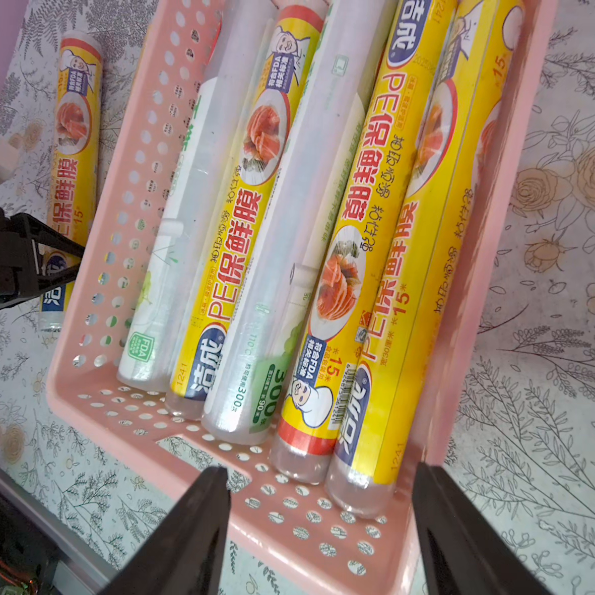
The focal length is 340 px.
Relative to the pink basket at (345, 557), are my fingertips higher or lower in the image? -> The fingertips are higher in the image.
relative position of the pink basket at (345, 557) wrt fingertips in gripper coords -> Estimate: 1.3 centimetres right, 9.0 centimetres down and 3.1 centimetres forward.
